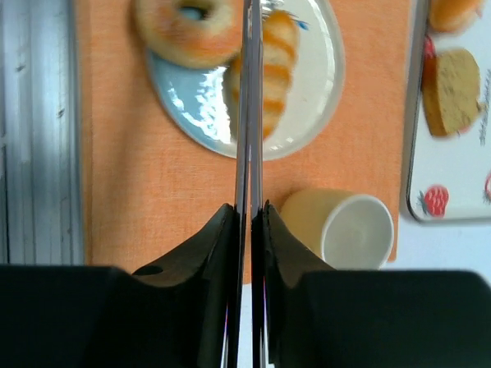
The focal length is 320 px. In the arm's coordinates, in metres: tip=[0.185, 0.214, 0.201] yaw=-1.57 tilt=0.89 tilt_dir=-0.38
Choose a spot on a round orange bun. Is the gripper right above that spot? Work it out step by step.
Round orange bun: pixel (456, 2)
Spot straight below the gripper: (178, 179)
Gap right in the picture ≈ 0.328 m
Gap up in the picture ≈ 0.213 m
Picture right, in the arm's axes = (cos(yaw), sin(yaw)) = (cos(-1.57), sin(-1.57)) = (0.001, -1.000)
Picture up, in the arm's axes = (-sin(yaw), cos(yaw)) = (1.000, 0.001)
Move = gap right × picture right + gap up × picture up = 0.328 × (0.001, -1.000) + 0.213 × (1.000, 0.001) = (0.213, -0.328) m
Target = tip + move = (0.185, 0.214) + (0.213, -0.328) = (0.398, -0.114) m
Length of the move = √(0.213² + (-0.328)²) = 0.391 m
Lined up (within 0.02 m)? 0.391 ≥ 0.02, so no
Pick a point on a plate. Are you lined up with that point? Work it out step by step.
Plate: pixel (192, 96)
Spot straight below the gripper: (178, 179)
Gap right in the picture ≈ 0.012 m
Gap up in the picture ≈ 0.079 m
Picture right, in the arm's axes = (cos(yaw), sin(yaw)) = (cos(-1.57), sin(-1.57)) = (0.001, -1.000)
Picture up, in the arm's axes = (-sin(yaw), cos(yaw)) = (1.000, 0.001)
Move = gap right × picture right + gap up × picture up = 0.012 × (0.001, -1.000) + 0.079 × (1.000, 0.001) = (0.079, -0.012) m
Target = tip + move = (0.185, 0.214) + (0.079, -0.012) = (0.264, 0.202) m
Length of the move = √(0.079² + (-0.012)²) = 0.080 m
Lined up (within 0.02 m)? 0.080 ≥ 0.02, so no
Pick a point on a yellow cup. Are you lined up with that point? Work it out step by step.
Yellow cup: pixel (346, 226)
Spot straight below the gripper: (178, 179)
Gap right in the picture ≈ 0.164 m
Gap up in the picture ≈ -0.050 m
Picture right, in the arm's axes = (cos(yaw), sin(yaw)) = (cos(-1.57), sin(-1.57)) = (0.001, -1.000)
Picture up, in the arm's axes = (-sin(yaw), cos(yaw)) = (1.000, 0.001)
Move = gap right × picture right + gap up × picture up = 0.164 × (0.001, -1.000) + (-0.050) × (1.000, 0.001) = (-0.050, -0.164) m
Target = tip + move = (0.185, 0.214) + (-0.050, -0.164) = (0.135, 0.050) m
Length of the move = √((-0.050)² + (-0.164)²) = 0.171 m
Lined up (within 0.02 m)? 0.171 ≥ 0.02, so no
